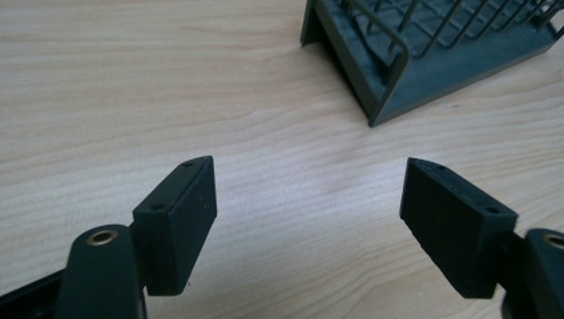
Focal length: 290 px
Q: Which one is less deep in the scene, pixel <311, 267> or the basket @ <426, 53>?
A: Pixel <311, 267>
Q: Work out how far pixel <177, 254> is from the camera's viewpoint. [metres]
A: 0.071 m
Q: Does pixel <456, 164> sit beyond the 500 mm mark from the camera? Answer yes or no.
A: No
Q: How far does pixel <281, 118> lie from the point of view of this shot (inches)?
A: 7.5 in
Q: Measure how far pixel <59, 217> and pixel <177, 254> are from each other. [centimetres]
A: 10.6 cm
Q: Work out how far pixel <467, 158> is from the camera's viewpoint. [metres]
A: 0.195 m
